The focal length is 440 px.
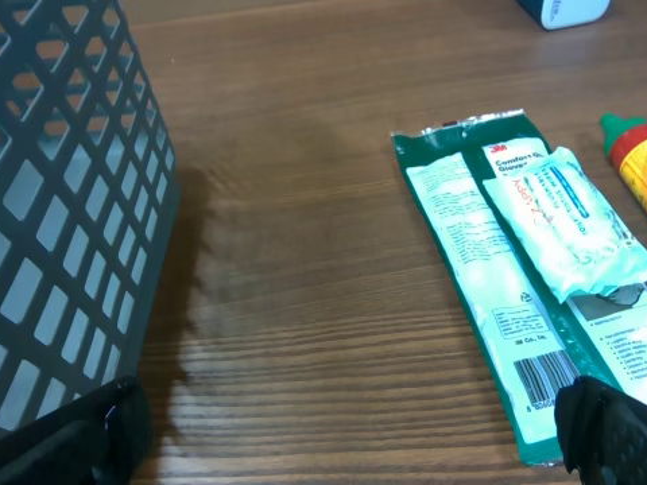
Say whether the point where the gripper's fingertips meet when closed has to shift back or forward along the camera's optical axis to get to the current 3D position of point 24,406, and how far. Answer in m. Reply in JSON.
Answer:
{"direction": "forward", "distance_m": 0.099}

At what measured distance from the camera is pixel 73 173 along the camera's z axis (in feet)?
0.759

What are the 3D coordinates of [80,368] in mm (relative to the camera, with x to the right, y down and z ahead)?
(-125, 65, 235)

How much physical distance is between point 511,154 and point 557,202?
85 millimetres

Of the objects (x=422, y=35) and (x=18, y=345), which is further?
(x=422, y=35)

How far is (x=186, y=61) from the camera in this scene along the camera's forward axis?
0.566m

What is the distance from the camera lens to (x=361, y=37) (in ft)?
1.809

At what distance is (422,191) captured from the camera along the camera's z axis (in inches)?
14.55

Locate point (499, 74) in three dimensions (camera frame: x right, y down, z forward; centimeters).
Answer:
(19.6, -18.7, 47.1)

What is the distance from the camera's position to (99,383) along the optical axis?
253 mm

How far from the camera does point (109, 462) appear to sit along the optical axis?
8.6cm

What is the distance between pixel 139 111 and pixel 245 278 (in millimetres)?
143

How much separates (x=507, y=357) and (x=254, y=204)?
0.812 feet

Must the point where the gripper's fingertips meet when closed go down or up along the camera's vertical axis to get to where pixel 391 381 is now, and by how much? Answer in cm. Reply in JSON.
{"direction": "down", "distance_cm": 5.9}

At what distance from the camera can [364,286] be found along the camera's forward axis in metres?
0.334

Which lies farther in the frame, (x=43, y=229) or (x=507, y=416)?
(x=507, y=416)

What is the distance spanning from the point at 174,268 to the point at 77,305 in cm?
13.8

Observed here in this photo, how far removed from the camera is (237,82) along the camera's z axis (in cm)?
52.3

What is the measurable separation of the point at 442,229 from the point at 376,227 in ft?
0.184

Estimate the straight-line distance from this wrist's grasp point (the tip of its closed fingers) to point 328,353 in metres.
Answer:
0.217

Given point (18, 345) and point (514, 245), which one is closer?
point (18, 345)

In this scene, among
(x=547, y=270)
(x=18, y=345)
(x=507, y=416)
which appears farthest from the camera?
(x=547, y=270)

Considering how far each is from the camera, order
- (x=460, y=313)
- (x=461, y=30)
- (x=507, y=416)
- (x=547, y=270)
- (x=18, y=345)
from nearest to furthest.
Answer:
(x=18, y=345)
(x=507, y=416)
(x=547, y=270)
(x=460, y=313)
(x=461, y=30)

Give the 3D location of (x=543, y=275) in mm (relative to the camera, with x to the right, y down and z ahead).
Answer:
(153, 23, 290)

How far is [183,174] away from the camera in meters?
0.438

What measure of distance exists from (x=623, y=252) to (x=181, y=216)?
353mm

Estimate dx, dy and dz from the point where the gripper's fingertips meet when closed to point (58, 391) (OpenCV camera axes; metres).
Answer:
(-0.132, 0.037, 0.122)
